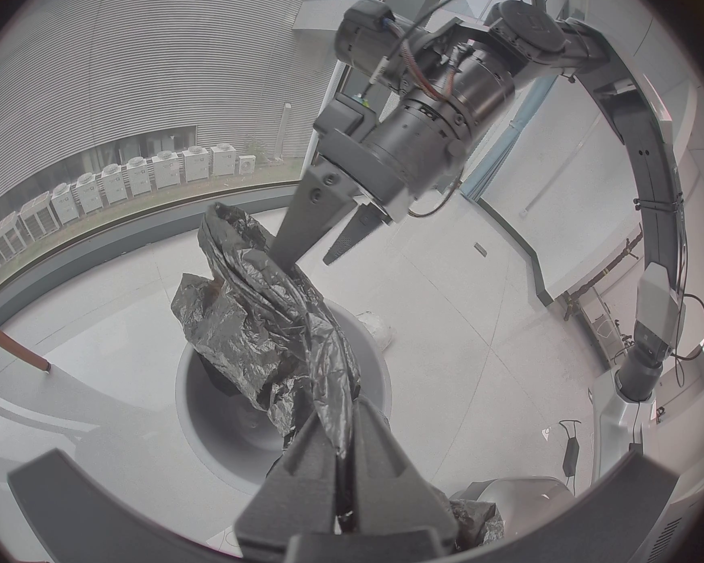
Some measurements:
The camera's distance to the spot at (241,203) comes out to 576 millimeters.
As far as I can tell, the spot at (186,265) is 436 millimeters from the camera.
Between the spot at (241,203) and the spot at (261,161), the distance is 161 millimeters.
The spot at (357,254) lies at roughly 722 millimeters from the camera.
From where the picture was taken, the spot at (486,357) is about 679 millimeters away.
distance from the spot at (486,357) to the spot at (485,417) is roughly 228 millimeters
From the camera's viewpoint, the farther of the spot at (485,417) and the spot at (423,204) is the spot at (423,204).
From the lens, the spot at (261,161) is about 596 millimeters away.
